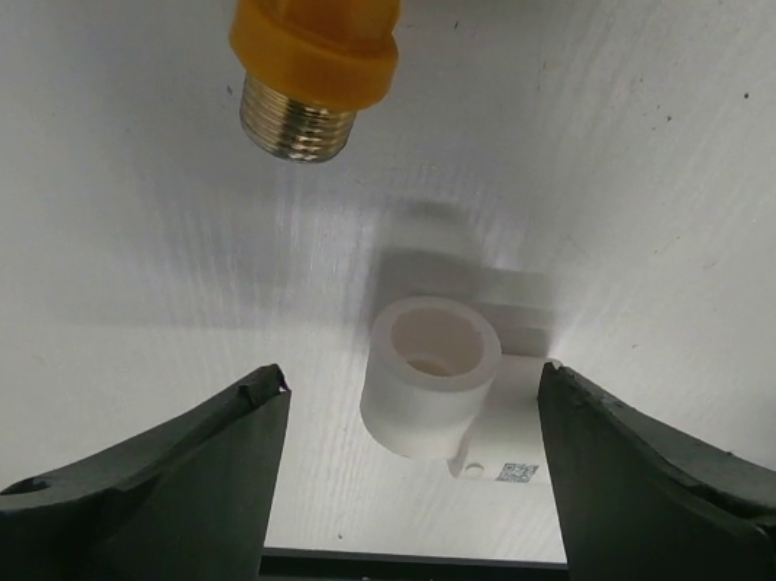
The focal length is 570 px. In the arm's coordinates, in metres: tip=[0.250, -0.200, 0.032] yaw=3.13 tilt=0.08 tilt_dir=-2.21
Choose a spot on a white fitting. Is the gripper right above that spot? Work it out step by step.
White fitting: at (428, 384)
Going straight down, the gripper lands at: (413, 377)
Error right in the image ~ 0.003 m
Error up in the image ~ 0.014 m
Image right, in the arm's axes = (cos(yaw), sin(yaw)) = (cos(3.13), sin(3.13)) = (-1.000, 0.012)
Image up, in the arm's axes = (-sin(yaw), cos(yaw)) = (-0.012, -1.000)
Move = error right * image right + error up * image up = 0.003 * (-1.000, 0.012) + 0.014 * (-0.012, -1.000) = (-0.003, -0.014) m
Target = tip + move = (0.250, -0.200) + (-0.003, -0.014) = (0.247, -0.214) m
Distance to move = sqrt((-0.003)**2 + (-0.014)**2) = 0.014 m
Lined up (within 0.02 m)? 0.014 < 0.02, so yes
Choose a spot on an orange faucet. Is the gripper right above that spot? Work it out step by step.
Orange faucet: at (316, 35)
Going straight down, the gripper lands at: (413, 377)
Error right in the image ~ -0.014 m
Error up in the image ~ 0.087 m
Image right, in the arm's axes = (cos(yaw), sin(yaw)) = (cos(3.13), sin(3.13)) = (-1.000, 0.012)
Image up, in the arm's axes = (-sin(yaw), cos(yaw)) = (-0.012, -1.000)
Move = error right * image right + error up * image up = -0.014 * (-1.000, 0.012) + 0.087 * (-0.012, -1.000) = (0.013, -0.087) m
Target = tip + move = (0.250, -0.200) + (0.013, -0.087) = (0.263, -0.287) m
Distance to move = sqrt(0.013**2 + (-0.087)**2) = 0.088 m
Lined up (within 0.02 m)? 0.088 >= 0.02, so no
